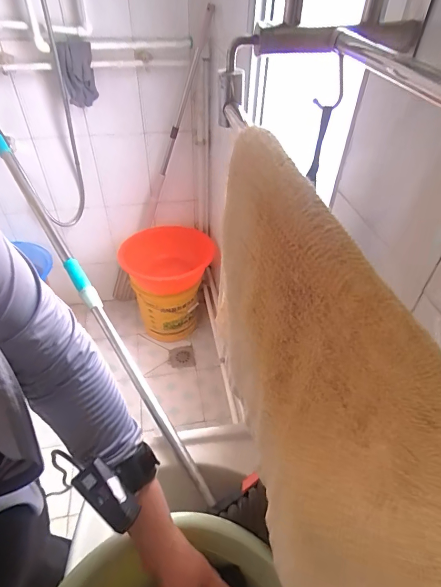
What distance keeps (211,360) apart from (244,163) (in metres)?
1.410

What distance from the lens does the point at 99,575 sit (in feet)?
1.642

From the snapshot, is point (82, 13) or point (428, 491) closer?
point (428, 491)

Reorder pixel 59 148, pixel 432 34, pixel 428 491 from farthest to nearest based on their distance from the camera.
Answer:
pixel 59 148, pixel 432 34, pixel 428 491

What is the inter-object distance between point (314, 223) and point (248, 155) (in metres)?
0.102

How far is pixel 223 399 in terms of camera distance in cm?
151.0

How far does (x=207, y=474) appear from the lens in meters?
0.583

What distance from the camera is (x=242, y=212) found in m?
0.267

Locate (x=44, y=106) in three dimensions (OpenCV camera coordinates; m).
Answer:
(-0.571, -0.606, 1.188)

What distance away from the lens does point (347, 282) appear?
15.2 centimetres

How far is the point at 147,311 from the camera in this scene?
156.7 cm

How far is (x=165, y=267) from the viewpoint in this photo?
5.176 ft

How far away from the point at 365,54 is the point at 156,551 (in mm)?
512

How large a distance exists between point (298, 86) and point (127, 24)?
40.32 inches

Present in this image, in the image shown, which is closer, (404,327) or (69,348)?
(404,327)

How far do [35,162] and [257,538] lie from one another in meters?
1.383

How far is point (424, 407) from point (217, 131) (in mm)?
1259

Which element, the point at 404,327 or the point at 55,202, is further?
the point at 55,202

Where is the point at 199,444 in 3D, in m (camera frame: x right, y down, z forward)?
(-0.036, 0.253, 0.613)

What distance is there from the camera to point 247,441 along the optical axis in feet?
1.994

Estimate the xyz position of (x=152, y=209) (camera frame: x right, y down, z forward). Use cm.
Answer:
(-27.7, -34.5, 149.4)

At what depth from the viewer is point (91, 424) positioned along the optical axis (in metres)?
0.385

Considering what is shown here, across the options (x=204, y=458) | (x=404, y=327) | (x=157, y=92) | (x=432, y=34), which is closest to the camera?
(x=404, y=327)
